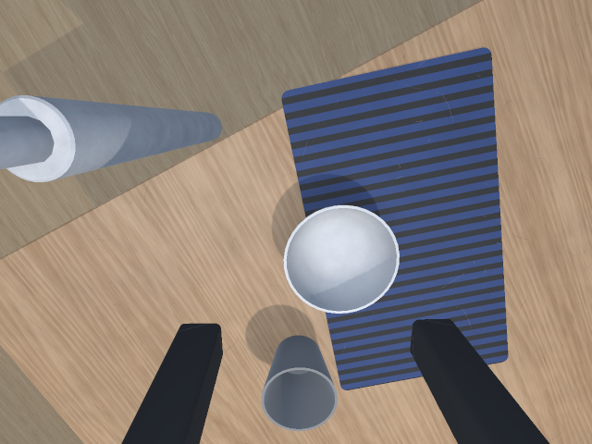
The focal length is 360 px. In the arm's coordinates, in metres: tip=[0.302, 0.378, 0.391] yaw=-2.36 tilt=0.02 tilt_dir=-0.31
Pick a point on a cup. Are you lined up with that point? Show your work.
Cup: at (299, 388)
Going straight down, the gripper lands at: (298, 184)
Error right in the picture ≈ -0.001 m
Error up in the picture ≈ -0.258 m
Picture right, in the arm's axes = (cos(yaw), sin(yaw)) = (cos(-2.36), sin(-2.36)) = (-0.710, -0.704)
Picture up, in the arm's axes = (-sin(yaw), cos(yaw)) = (0.704, -0.710)
Move = error right * picture right + error up * picture up = -0.001 * (-0.710, -0.704) + (-0.258) * (0.704, -0.710) = (-0.181, 0.184) m
Target = tip + move = (0.302, 0.378) + (-0.181, 0.184) = (0.121, 0.562) m
Length of the move = sqrt((-0.181)^2 + 0.184^2) = 0.258 m
Lined up (within 0.02 m)? 0.258 >= 0.02, so no
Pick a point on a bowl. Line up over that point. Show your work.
Bowl: at (341, 259)
Going straight down, the gripper lands at: (298, 184)
Error right in the picture ≈ 0.052 m
Error up in the picture ≈ -0.091 m
Picture right, in the arm's axes = (cos(yaw), sin(yaw)) = (cos(-2.36), sin(-2.36)) = (-0.710, -0.704)
Picture up, in the arm's axes = (-sin(yaw), cos(yaw)) = (0.704, -0.710)
Move = error right * picture right + error up * picture up = 0.052 * (-0.710, -0.704) + (-0.091) * (0.704, -0.710) = (-0.101, 0.028) m
Target = tip + move = (0.302, 0.378) + (-0.101, 0.028) = (0.201, 0.406) m
Length of the move = sqrt((-0.101)^2 + 0.028^2) = 0.105 m
Lined up to begin with (within 0.02 m)? 0.105 >= 0.02, so no
